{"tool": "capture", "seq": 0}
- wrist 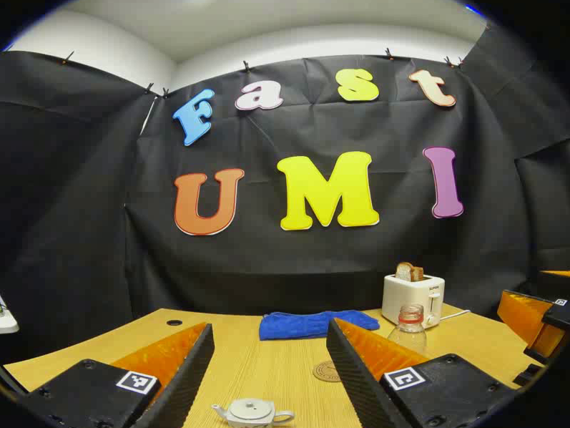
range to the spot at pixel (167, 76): 117.9 centimeters
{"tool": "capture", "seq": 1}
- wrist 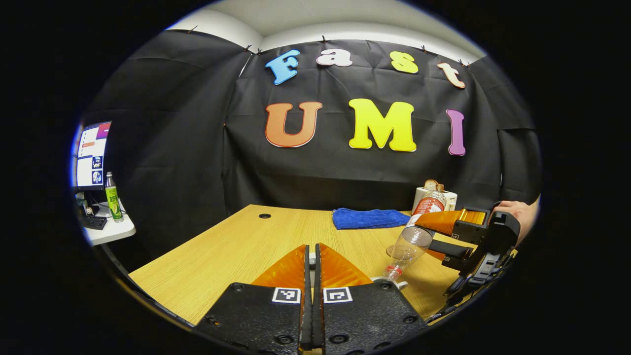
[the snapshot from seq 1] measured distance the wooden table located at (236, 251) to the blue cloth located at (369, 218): 48.1 centimeters
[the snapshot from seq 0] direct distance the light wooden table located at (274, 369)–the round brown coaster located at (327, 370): 10.7 centimeters
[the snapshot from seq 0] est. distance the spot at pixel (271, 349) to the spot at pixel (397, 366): 47.0 centimeters
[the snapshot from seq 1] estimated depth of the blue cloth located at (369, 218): 56.6 centimeters
